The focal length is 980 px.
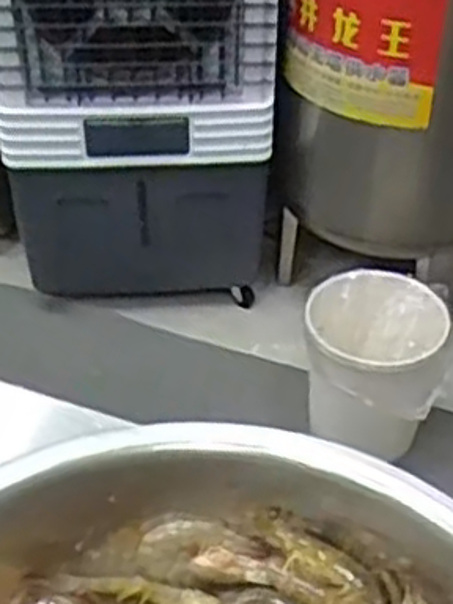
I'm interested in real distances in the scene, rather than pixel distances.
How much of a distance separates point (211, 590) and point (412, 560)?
115mm

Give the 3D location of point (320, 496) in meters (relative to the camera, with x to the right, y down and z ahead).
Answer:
(0.052, 0.108, 0.541)

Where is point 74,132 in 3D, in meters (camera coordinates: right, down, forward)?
(-0.253, -0.281, 1.669)

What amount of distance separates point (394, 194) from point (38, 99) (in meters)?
0.623

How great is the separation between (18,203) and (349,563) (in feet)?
4.481

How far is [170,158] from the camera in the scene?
170.0 cm

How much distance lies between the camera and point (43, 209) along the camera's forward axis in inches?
70.18

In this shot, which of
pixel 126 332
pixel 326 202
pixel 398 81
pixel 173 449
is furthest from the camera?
pixel 126 332

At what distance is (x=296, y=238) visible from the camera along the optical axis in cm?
192.2

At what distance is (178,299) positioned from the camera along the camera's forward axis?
1.893 m

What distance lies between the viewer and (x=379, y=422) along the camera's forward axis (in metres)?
1.603

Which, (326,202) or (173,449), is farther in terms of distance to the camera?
(326,202)

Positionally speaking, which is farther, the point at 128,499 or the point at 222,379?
the point at 222,379

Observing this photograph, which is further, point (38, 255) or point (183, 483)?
point (38, 255)

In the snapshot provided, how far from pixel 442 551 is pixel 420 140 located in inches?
47.34

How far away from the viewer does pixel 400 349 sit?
164.3 cm

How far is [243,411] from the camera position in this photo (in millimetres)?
1931

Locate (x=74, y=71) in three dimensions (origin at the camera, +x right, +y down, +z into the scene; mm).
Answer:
(-247, -375, 1634)

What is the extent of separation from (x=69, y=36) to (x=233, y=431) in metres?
1.200

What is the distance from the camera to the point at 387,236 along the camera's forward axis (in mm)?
1787

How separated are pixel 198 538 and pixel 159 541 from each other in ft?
0.074

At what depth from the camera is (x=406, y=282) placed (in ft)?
5.232

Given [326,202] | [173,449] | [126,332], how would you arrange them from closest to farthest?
1. [173,449]
2. [326,202]
3. [126,332]
